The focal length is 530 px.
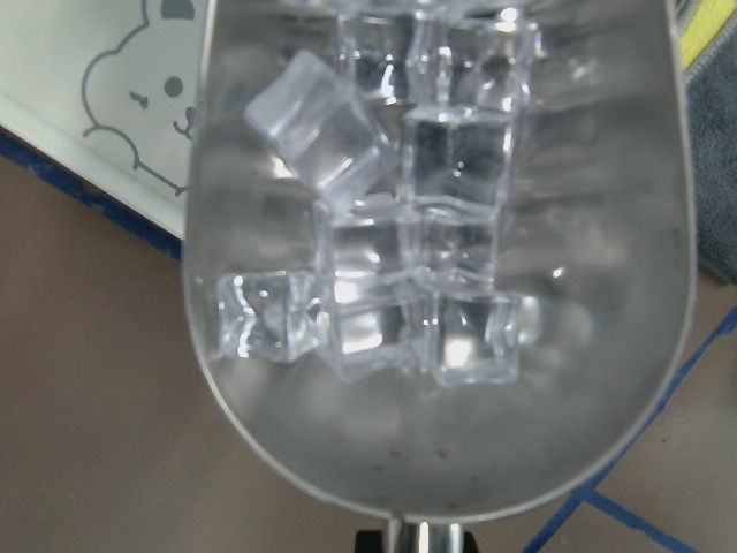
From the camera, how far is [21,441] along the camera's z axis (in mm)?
300

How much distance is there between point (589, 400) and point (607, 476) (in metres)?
0.227

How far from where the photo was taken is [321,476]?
0.436 ft

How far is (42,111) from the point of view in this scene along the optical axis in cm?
25.2

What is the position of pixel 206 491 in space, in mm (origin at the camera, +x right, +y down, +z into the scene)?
(-98, 130, 319)

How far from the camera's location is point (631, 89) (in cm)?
18.0

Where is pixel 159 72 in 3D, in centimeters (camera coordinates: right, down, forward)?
(-10.0, -9.6, 25.3)

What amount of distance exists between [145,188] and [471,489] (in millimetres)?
213

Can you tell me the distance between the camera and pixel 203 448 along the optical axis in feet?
1.020

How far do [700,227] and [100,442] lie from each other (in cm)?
35.2

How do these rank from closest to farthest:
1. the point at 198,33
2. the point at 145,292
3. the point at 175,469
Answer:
the point at 198,33 → the point at 145,292 → the point at 175,469

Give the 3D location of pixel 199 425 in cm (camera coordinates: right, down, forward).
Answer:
(-9.8, 8.7, 30.7)

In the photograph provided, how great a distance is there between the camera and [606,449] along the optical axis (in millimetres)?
143

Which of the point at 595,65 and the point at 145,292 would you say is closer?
the point at 595,65

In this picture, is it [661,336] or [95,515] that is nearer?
[661,336]

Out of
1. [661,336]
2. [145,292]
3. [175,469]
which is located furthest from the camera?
[175,469]

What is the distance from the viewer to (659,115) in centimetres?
17.9

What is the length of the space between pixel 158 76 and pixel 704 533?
44.4 centimetres

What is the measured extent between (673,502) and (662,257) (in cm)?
26.9

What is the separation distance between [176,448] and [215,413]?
32mm

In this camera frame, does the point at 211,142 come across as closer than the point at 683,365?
Yes

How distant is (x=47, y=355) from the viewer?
28.8cm

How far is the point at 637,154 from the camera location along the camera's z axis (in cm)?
17.8
